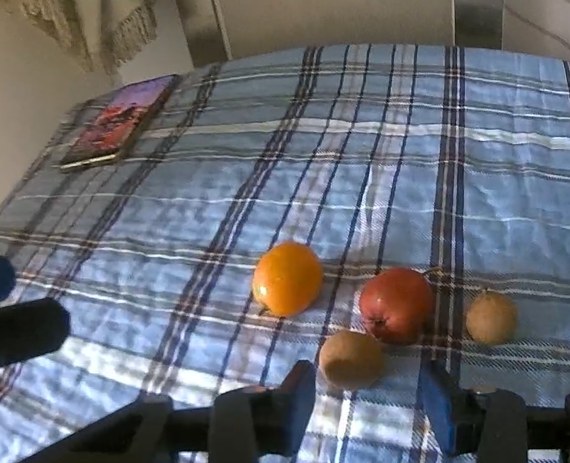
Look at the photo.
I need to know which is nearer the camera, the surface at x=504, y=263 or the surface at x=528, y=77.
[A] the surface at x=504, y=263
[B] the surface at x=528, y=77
[A]
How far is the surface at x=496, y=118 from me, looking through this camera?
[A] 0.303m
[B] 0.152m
[A]
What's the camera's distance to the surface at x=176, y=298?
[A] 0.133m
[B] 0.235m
[B]
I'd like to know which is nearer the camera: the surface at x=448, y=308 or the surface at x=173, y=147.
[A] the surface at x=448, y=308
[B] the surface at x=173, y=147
[A]
